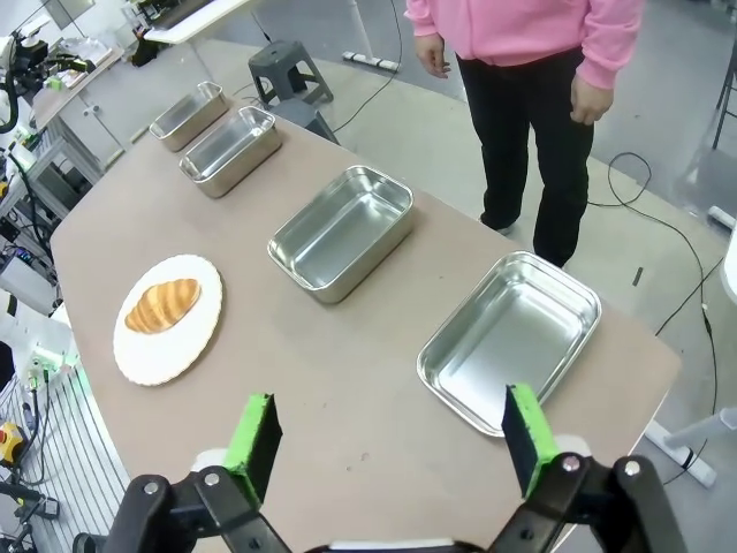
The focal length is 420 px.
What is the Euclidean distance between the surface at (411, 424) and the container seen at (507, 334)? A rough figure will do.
roughly 15 cm
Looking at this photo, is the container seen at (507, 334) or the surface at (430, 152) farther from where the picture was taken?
the surface at (430, 152)
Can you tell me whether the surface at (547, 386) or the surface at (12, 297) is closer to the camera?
the surface at (547, 386)
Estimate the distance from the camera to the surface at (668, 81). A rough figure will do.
roughly 173 cm
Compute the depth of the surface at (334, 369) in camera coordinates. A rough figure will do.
roughly 49 cm
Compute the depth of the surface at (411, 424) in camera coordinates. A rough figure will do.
roughly 43 cm
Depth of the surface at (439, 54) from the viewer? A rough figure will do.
roughly 89 cm
